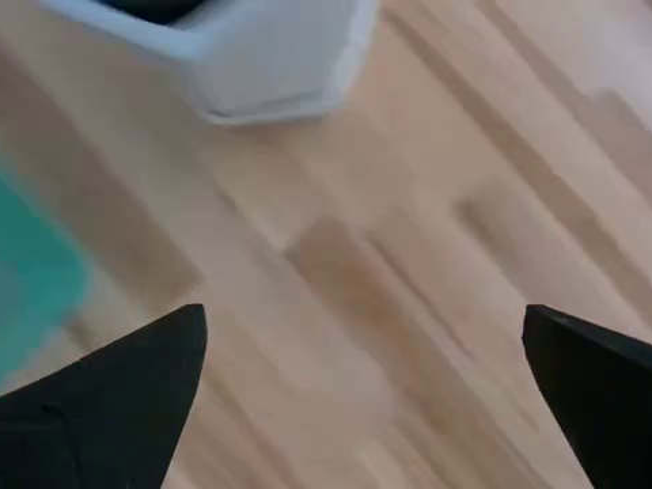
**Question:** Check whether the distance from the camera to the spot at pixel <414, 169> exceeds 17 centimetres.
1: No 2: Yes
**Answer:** 2

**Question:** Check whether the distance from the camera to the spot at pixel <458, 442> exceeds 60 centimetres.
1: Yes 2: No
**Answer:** 2

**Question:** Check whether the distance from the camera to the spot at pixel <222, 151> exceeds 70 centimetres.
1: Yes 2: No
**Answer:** 2

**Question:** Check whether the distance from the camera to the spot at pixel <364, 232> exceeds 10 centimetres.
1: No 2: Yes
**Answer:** 2

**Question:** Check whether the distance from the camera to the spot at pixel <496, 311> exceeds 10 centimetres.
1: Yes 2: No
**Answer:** 1

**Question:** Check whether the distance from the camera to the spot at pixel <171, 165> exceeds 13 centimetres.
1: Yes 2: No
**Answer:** 1

